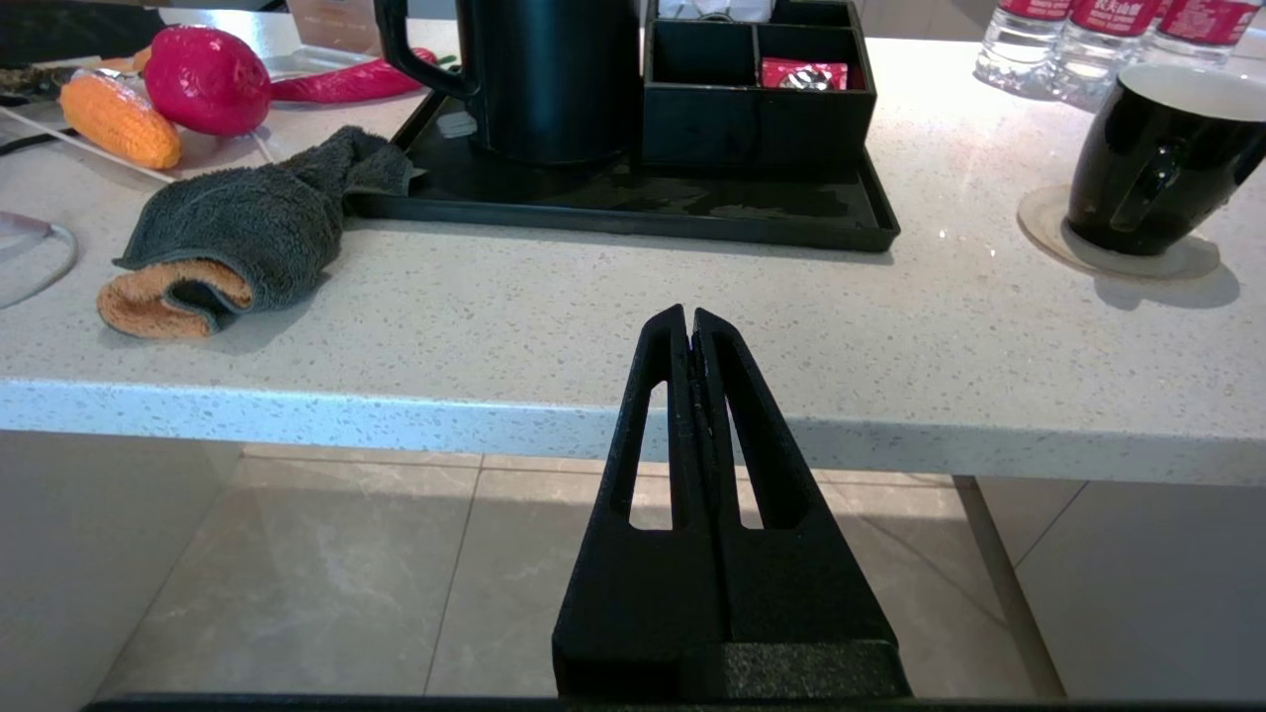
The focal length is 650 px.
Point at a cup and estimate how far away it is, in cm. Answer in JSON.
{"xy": [1175, 139], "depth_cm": 35.6}
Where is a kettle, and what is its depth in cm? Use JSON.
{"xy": [547, 85], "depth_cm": 44.3}
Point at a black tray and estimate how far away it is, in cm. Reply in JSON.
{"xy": [824, 211], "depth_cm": 44.4}
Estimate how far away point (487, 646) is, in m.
1.114
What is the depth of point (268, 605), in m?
1.162
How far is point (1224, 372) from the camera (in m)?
0.341
